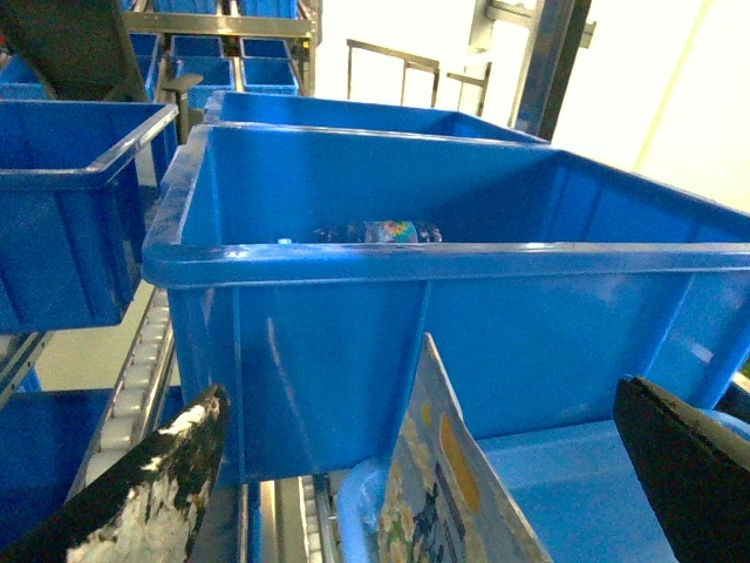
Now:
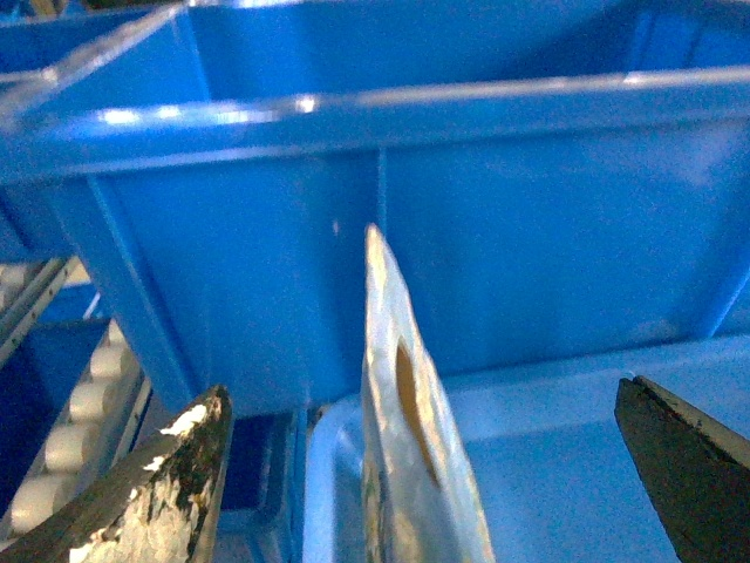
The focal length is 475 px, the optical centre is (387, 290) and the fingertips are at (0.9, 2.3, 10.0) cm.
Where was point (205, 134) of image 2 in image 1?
[319, 265]
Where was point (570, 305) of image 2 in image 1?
[534, 392]
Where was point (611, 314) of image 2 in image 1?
[559, 398]
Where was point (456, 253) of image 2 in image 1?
[468, 355]
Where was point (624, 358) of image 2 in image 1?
[565, 432]
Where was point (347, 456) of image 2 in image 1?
[367, 510]
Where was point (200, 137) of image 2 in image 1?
[316, 267]
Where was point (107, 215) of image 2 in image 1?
[236, 315]
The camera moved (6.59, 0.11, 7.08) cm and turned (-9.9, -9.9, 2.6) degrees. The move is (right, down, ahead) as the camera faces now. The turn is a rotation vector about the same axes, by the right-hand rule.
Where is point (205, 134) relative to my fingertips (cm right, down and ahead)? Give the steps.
Same point in image 1: (319, 265)
Lens distortion: small
With the camera's turn undone = (319, 265) rotated by (9.9, 9.9, -2.6) degrees = (398, 183)
Parallax in x = 398 − 205 = 193 px
Pixels from centre = 398 − 387 = 11 px
Depth = (focal length × move right − pixels from centre × move ahead) / parallax = (475 × 6.59 − 11 × 7.08) / 193 = (3130.25 − 77.88) / 193 = 3052.37 / 193 = 15.8 cm
Right of the camera = (x − centre x) × depth / focal length = (205 − 387) × 15.8 / 475 = -6.1 cm
Down from the camera = (y − centre y) × depth / focal length = (134 − 290) × 15.8 / 475 = -5.2 cm
From the fingertips = (right, down, depth) − fingertips = (-6.1, -5.2, 15.8) − (0.9, 2.3, 10.0) = (-7.0, -7.5, 5.8) cm
If I closed now, would that point be between the fingertips? no
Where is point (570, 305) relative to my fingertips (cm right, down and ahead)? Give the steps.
Same point in image 1: (534, 392)
Lens distortion: small
With the camera's turn undone = (534, 392) rotated by (9.9, 9.9, -2.6) degrees = (629, 304)
Parallax in x = 629 − 570 = 59 px
Pixels from centre = 629 − 387 = 242 px
Depth = (focal length × move right − pixels from centre × move ahead) / parallax = (475 × 6.59 − 242 × 7.08) / 59 = (3130.25 − 1713.36) / 59 = 1416.89 / 59 = 24.0 cm
Right of the camera = (x − centre x) × depth / focal length = (570 − 387) × 24.0 / 475 = 9.2 cm
Down from the camera = (y − centre y) × depth / focal length = (305 − 290) × 24.0 / 475 = 0.8 cm
From the fingertips = (right, down, depth) − fingertips = (9.2, 0.8, 24.0) − (0.9, 2.3, 10.0) = (8.3, -1.5, 14.0) cm
If I closed now, would that point be between the fingertips? no
